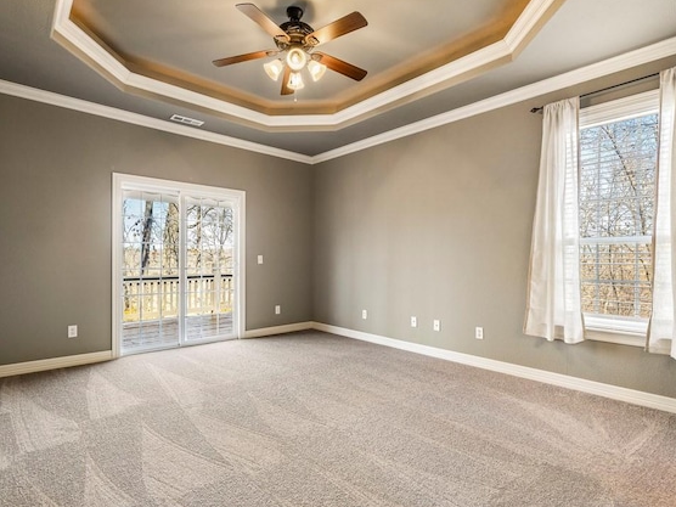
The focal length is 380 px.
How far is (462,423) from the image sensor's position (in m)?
2.75

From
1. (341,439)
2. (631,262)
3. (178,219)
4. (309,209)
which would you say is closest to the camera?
(341,439)

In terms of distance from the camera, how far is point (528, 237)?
3.76 metres

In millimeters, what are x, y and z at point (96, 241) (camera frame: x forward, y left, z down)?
(4162, 2723, -137)

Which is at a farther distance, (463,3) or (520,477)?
(463,3)

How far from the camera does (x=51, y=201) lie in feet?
12.7

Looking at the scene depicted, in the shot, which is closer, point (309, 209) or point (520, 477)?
point (520, 477)

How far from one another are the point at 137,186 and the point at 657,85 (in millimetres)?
5206

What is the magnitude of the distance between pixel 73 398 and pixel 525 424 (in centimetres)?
357

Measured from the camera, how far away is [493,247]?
13.2 ft

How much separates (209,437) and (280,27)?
3.01 m

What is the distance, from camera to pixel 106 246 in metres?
4.23

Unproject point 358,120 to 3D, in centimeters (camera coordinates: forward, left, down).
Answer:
(467, -24, -165)

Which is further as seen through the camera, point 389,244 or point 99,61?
point 389,244

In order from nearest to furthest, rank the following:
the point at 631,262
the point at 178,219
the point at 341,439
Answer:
the point at 341,439 → the point at 631,262 → the point at 178,219

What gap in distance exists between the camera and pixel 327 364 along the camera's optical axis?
4182 mm

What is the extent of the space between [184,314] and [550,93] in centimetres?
486

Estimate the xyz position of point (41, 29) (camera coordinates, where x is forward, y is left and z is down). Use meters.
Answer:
(2.73, 2.20, -1.66)

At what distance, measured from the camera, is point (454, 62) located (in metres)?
3.60

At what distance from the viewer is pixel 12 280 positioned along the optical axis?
3644mm

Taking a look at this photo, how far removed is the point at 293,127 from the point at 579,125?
3.20 m

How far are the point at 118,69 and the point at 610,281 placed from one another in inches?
193

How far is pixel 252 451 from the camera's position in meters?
2.31
